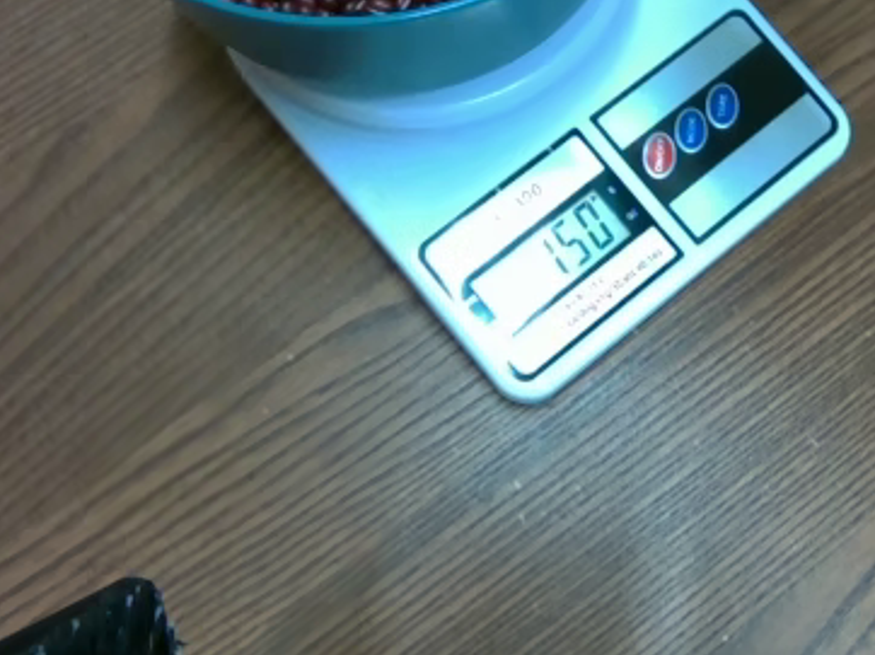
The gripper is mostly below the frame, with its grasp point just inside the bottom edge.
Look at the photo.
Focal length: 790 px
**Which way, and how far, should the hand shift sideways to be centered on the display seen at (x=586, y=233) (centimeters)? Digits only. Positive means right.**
1.1

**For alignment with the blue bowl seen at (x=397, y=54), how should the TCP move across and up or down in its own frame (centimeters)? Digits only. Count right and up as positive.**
-3.9, 5.2

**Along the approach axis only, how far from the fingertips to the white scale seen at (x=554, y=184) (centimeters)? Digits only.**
18.4

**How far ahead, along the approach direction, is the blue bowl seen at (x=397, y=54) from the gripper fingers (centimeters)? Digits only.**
13.8

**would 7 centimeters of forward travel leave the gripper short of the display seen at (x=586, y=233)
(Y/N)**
Y

